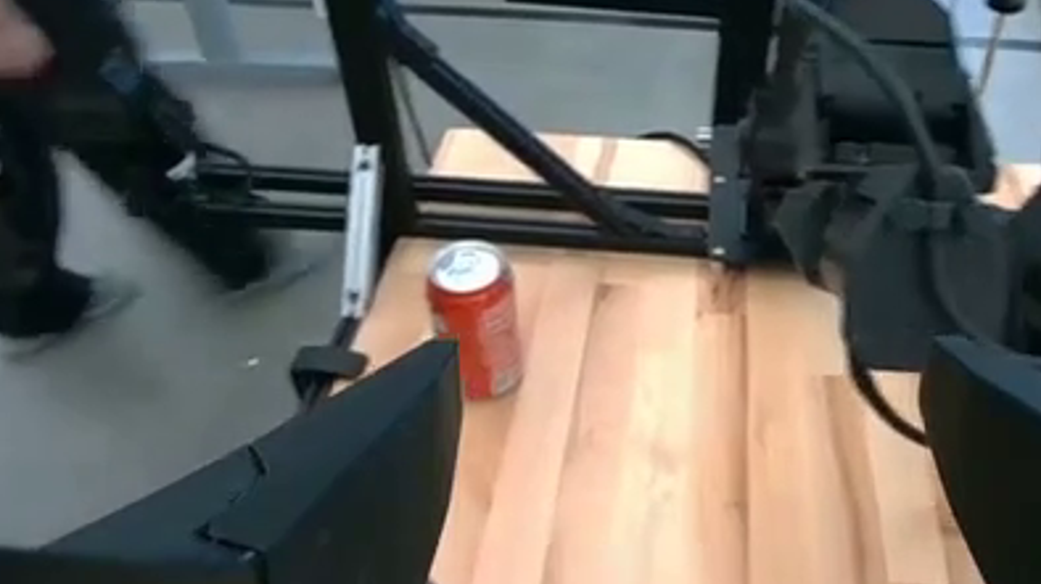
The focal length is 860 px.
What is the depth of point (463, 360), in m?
0.651
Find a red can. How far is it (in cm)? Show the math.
Position in the image: (474, 297)
Opposite edges: (435, 324), (517, 314)
Size in pixels = sqrt((517 - 435)^2 + (324 - 314)^2) = 83 px
Physical size: about 6.0 cm
Depth = focal length * physical size / size in pixels = 860 * 6.0 / 83 = 62.2 cm
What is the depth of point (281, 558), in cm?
6.1
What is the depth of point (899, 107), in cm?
35.7
